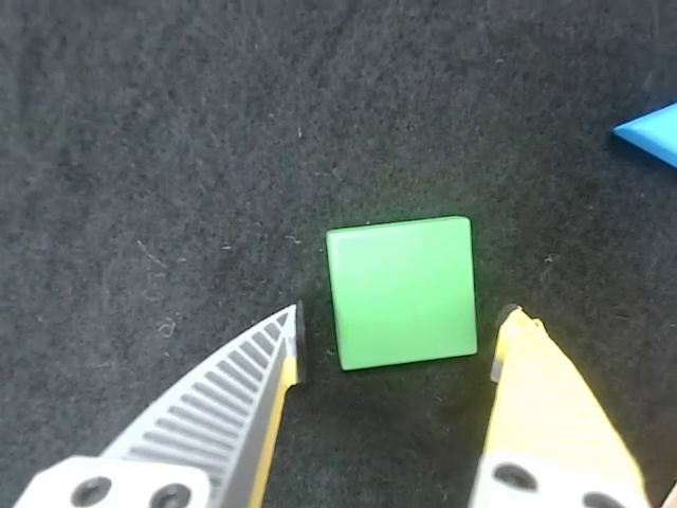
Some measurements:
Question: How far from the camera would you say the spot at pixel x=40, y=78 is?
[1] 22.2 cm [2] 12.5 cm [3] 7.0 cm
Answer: [2]

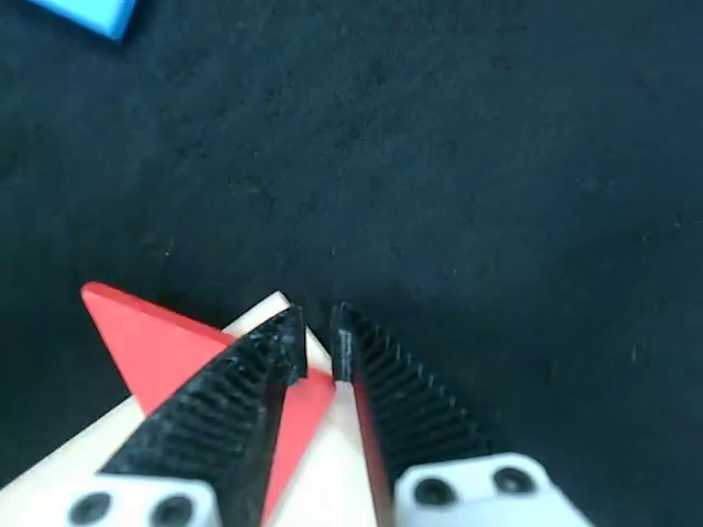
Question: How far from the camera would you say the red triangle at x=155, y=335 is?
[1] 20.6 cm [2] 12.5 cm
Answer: [2]

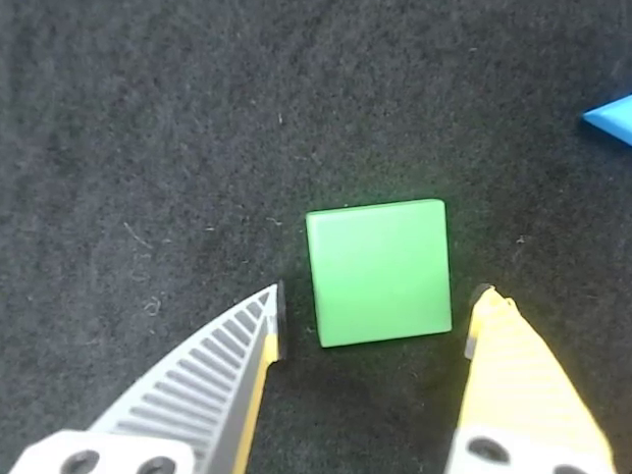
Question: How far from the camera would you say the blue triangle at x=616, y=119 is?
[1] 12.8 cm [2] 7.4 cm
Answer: [1]

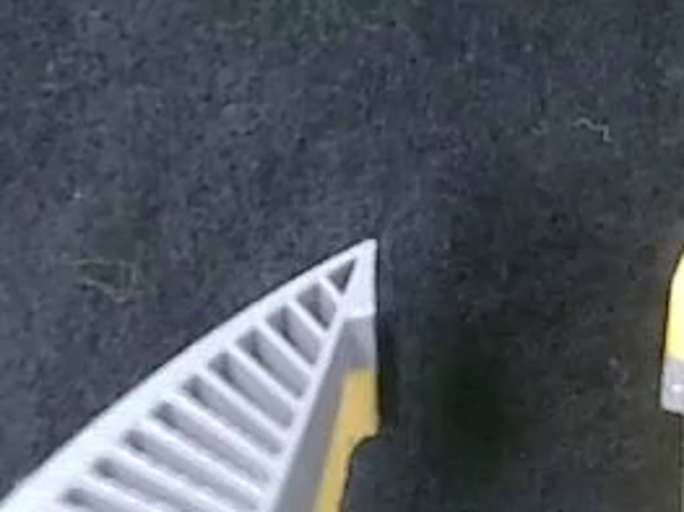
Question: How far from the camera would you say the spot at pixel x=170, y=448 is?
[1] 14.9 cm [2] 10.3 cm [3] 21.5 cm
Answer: [2]

